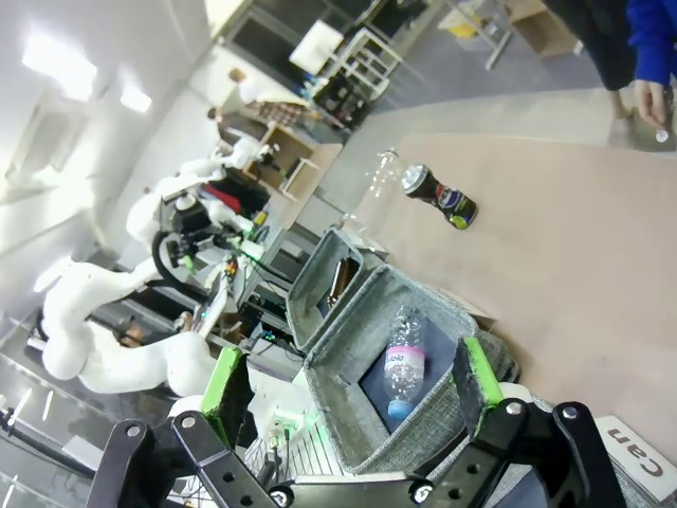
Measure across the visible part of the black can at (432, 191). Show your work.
True span ~ 13.8 cm
Edge pixels: (404, 172), (473, 218)
Span in pixels = sqrt((473 - 404)**2 + (218 - 172)**2) = 83 px
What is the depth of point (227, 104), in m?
4.632
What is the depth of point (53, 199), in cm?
299.7
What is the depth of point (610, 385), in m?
0.294
